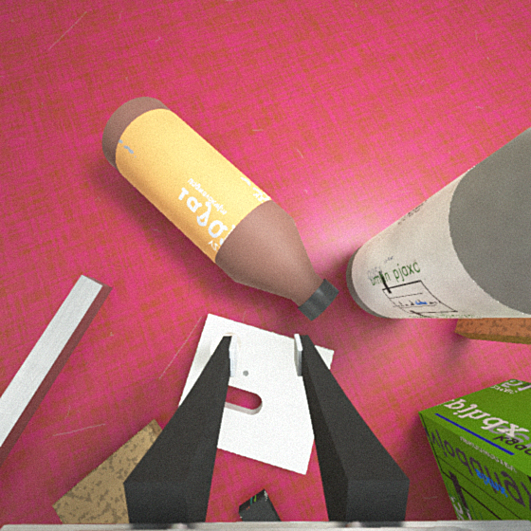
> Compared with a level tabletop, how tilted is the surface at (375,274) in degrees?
90
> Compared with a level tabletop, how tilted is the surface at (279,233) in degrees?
31
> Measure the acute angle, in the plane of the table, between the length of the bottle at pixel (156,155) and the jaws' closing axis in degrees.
43
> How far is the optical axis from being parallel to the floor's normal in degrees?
11
